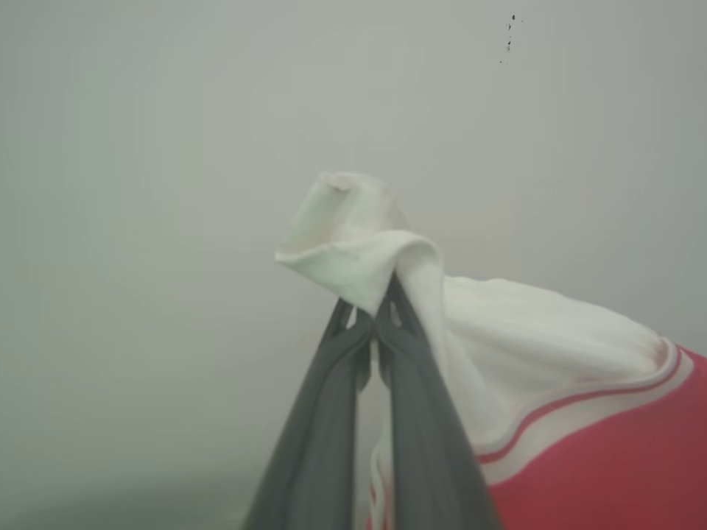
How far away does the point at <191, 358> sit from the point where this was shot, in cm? 44.9
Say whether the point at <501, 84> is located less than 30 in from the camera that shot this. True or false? true
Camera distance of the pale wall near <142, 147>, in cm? 37.0
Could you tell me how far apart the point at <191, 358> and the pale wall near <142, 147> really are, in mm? 241
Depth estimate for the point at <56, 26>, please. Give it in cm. 33.2
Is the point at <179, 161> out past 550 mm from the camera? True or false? false
